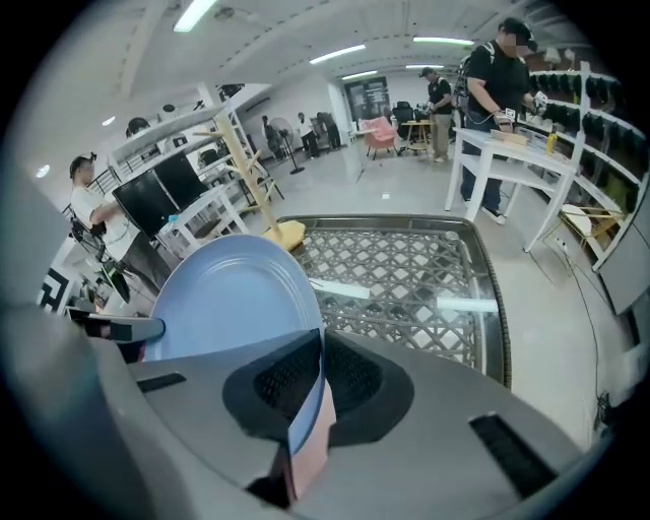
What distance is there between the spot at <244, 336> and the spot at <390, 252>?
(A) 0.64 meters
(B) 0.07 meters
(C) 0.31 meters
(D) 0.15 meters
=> (C)
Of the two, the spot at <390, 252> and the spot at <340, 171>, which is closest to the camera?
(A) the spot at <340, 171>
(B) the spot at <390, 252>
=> (B)
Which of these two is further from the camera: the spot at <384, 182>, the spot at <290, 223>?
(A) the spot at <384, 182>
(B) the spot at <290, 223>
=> (A)
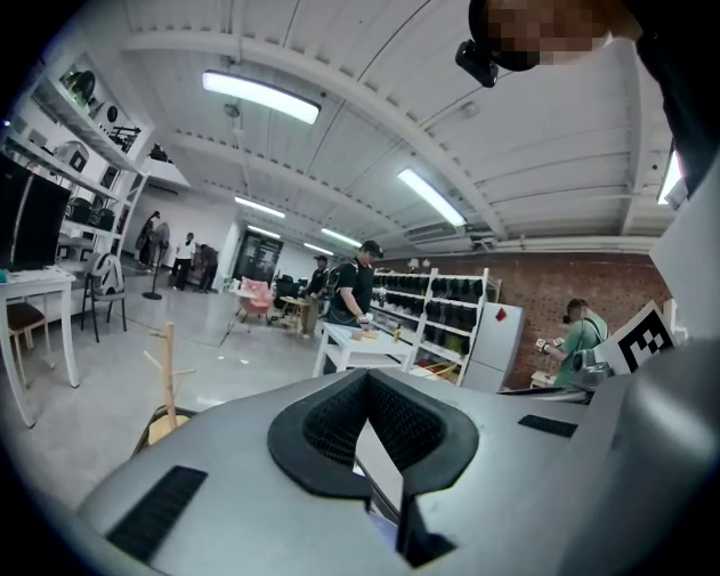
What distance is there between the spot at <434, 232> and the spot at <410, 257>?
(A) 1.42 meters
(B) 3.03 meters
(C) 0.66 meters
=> (A)
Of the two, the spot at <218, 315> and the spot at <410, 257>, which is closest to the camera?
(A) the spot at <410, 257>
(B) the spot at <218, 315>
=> (B)
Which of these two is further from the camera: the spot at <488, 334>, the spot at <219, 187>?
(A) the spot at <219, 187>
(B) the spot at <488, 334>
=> (A)
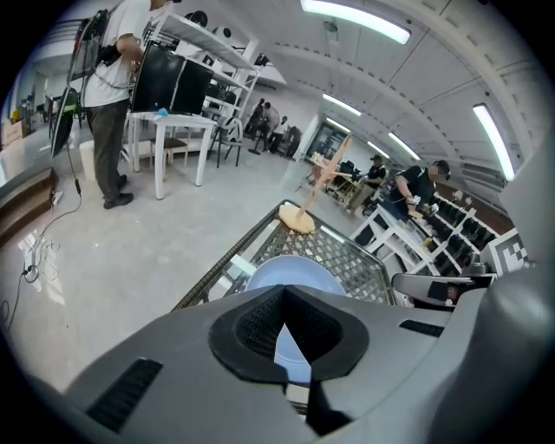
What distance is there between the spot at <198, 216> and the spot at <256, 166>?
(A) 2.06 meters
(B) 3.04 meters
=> (A)
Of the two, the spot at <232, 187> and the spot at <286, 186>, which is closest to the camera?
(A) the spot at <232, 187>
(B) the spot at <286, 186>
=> (A)
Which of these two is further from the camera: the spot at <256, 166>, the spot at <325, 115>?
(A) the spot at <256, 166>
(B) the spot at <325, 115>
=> (B)
